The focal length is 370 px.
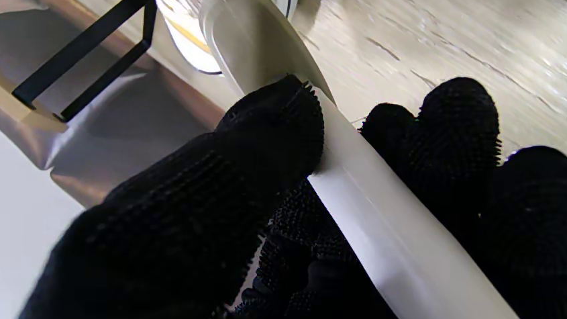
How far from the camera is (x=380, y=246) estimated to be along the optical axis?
8.5 centimetres

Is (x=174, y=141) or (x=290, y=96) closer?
(x=290, y=96)

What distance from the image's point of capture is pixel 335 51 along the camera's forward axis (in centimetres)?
22.3

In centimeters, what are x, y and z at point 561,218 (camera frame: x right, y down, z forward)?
(5.7, 1.2, 7.1)

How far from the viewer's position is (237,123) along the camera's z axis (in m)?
0.086

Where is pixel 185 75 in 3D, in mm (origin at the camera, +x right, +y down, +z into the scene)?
(-130, -113, 500)

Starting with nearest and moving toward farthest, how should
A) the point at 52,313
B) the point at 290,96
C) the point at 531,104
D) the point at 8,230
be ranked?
the point at 52,313, the point at 290,96, the point at 531,104, the point at 8,230

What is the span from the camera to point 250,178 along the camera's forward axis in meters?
0.075

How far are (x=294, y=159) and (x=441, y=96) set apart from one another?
0.041m

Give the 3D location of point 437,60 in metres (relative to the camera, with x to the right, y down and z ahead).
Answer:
(0.074, -0.047, 0.169)

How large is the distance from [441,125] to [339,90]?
0.173m

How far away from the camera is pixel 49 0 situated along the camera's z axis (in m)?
0.617

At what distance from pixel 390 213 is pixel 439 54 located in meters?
0.110

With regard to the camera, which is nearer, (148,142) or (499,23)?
(499,23)

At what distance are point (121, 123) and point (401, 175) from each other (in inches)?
19.07

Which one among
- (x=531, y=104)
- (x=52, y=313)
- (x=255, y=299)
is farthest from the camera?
(x=531, y=104)

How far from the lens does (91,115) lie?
51.0cm

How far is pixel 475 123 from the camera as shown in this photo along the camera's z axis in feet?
0.281

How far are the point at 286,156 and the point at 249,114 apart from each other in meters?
0.014

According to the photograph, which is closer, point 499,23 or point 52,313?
point 52,313

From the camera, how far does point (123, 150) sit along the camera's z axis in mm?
501

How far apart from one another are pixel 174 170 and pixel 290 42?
0.290 feet

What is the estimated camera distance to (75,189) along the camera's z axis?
0.486 meters
